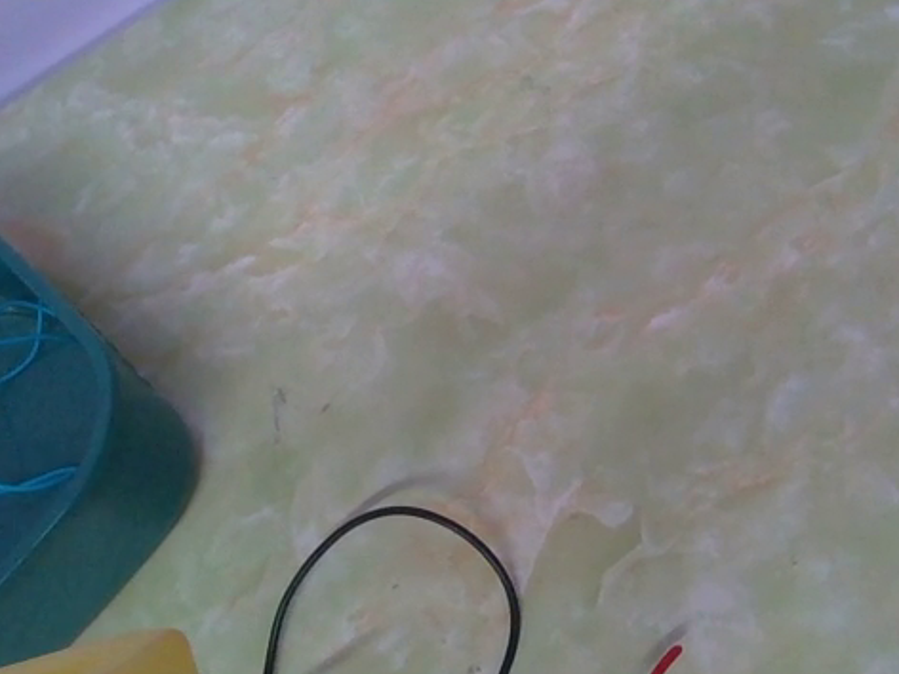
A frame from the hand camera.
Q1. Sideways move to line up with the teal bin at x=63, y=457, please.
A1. 8.5in left

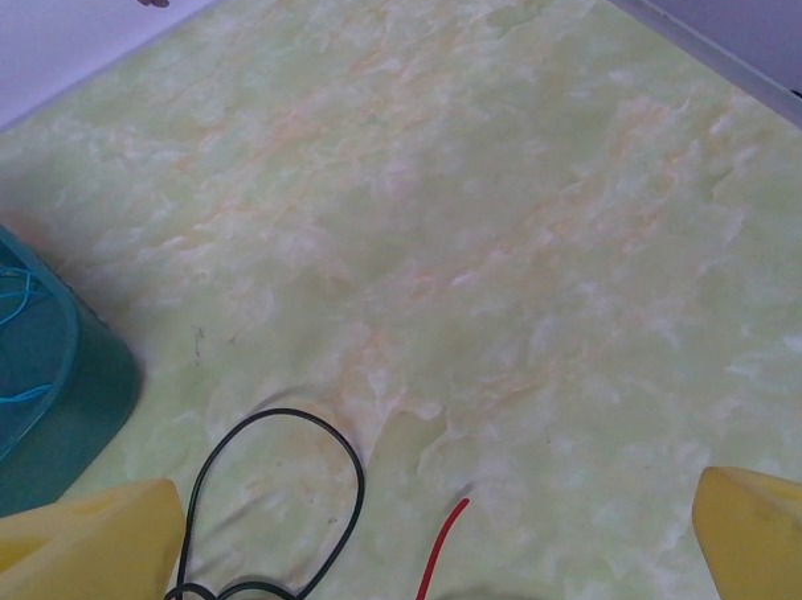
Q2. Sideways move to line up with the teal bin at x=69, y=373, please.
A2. 6.7in left

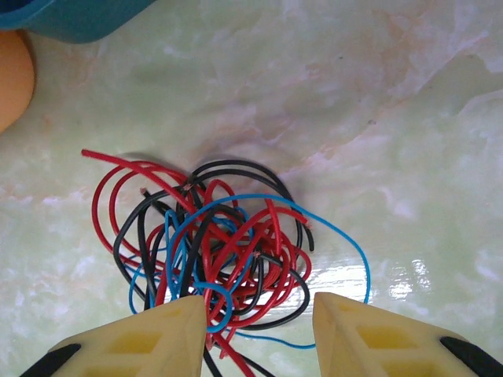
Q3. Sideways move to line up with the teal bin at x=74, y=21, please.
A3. 3.8in left

